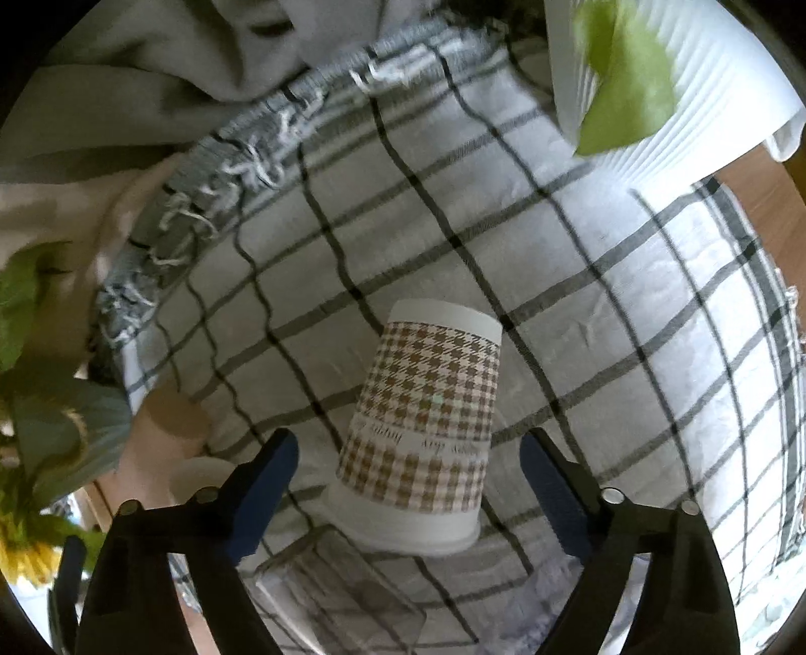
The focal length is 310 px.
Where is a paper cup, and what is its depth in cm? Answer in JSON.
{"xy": [407, 487], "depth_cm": 10.0}
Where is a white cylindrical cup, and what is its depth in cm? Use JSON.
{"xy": [194, 474], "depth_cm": 16.0}
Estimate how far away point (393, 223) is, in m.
0.172
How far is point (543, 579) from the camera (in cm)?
14.1
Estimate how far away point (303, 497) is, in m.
0.181
